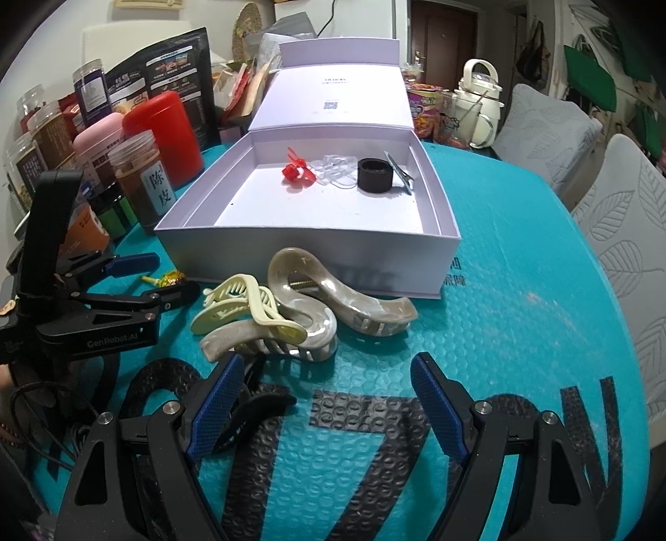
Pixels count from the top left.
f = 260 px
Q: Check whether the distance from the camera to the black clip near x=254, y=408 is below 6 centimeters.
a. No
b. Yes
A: a
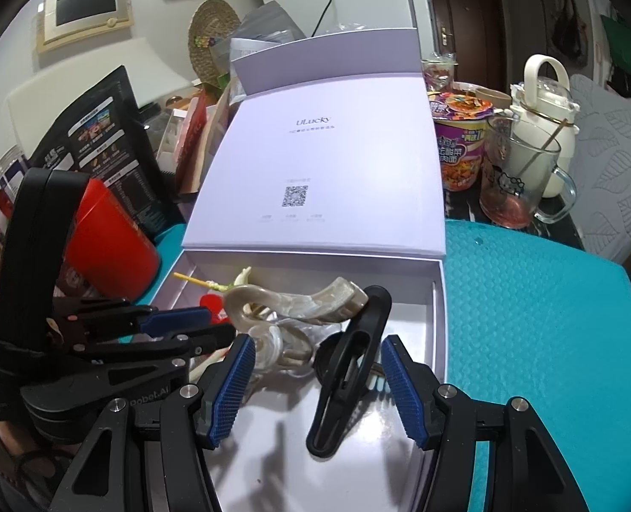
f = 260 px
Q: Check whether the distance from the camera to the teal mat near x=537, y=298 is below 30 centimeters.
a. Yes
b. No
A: a
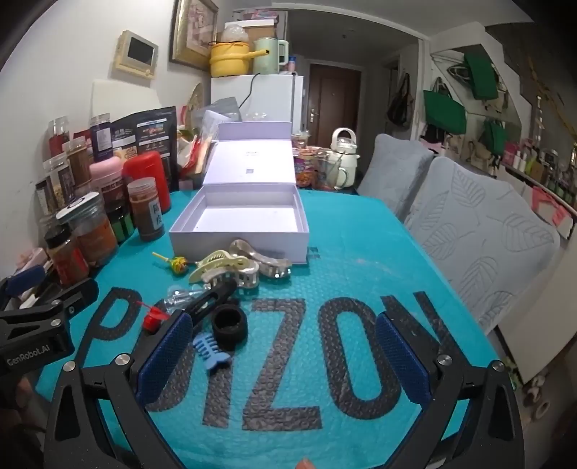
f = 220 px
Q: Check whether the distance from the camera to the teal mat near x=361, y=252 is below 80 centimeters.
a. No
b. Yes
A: b
